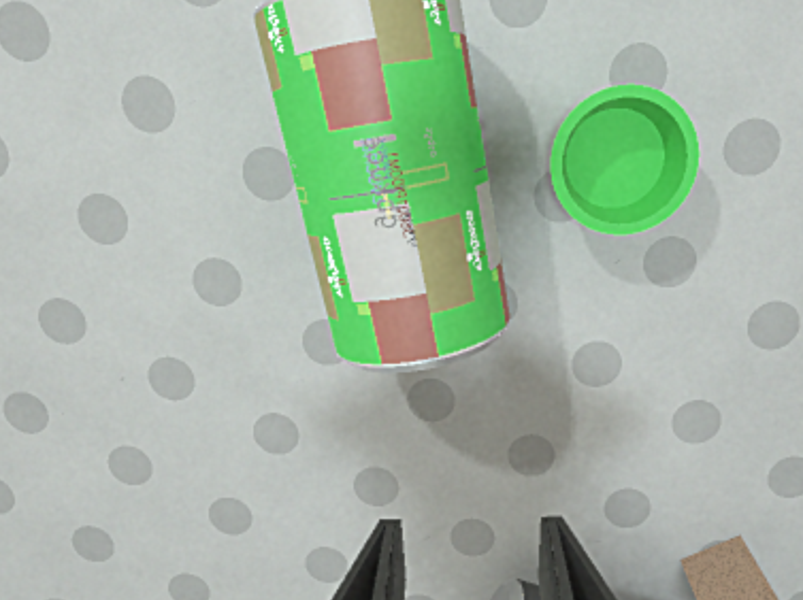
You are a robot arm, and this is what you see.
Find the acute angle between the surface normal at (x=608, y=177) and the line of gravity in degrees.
0
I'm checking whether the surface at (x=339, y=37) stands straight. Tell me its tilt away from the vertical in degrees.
88
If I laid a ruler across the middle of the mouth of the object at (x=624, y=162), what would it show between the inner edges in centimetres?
4.4
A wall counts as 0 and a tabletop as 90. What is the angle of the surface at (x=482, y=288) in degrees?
37
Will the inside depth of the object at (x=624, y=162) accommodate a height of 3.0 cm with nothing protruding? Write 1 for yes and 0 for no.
0
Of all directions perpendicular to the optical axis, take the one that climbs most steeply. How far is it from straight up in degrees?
71
